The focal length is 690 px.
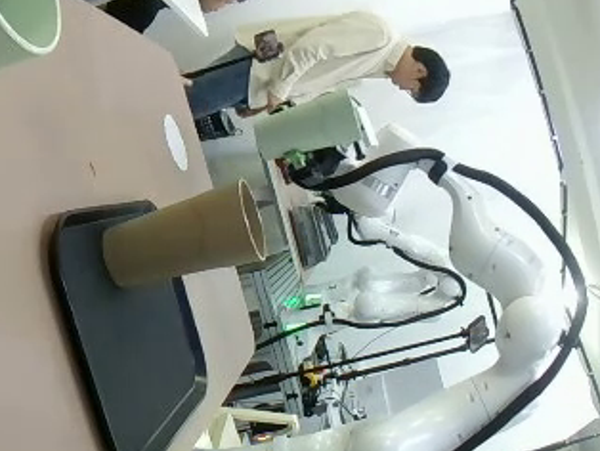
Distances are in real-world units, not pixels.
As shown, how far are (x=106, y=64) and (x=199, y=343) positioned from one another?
1.279ft

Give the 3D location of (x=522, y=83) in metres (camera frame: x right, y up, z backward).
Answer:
(1.147, 0.743, -3.407)

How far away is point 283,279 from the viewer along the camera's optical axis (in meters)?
2.84

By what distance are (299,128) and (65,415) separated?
0.67 metres

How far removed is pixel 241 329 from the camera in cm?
121.9

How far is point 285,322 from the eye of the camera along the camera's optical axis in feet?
8.92

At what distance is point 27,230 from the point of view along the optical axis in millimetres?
553

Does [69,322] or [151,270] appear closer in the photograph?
[69,322]

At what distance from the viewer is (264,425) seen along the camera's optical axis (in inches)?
76.31

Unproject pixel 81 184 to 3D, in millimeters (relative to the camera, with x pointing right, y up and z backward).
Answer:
(-224, 46, -693)

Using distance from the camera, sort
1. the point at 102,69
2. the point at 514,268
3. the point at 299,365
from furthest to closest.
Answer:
the point at 299,365 > the point at 514,268 > the point at 102,69

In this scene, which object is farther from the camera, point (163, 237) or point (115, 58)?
point (115, 58)

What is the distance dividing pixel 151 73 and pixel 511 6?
103.26 inches

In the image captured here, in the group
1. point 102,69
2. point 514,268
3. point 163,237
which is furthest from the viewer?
point 514,268

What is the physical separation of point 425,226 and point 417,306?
2.611 feet

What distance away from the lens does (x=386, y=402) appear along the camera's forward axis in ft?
9.11

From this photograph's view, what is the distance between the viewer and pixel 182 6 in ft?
5.29

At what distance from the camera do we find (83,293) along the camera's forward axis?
61.9 centimetres

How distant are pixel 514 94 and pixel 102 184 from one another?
3.05m

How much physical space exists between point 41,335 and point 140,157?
420 millimetres

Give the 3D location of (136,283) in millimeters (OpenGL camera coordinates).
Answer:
(-171, -60, -710)

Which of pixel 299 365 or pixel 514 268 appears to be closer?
pixel 514 268

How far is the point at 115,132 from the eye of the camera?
0.84 meters
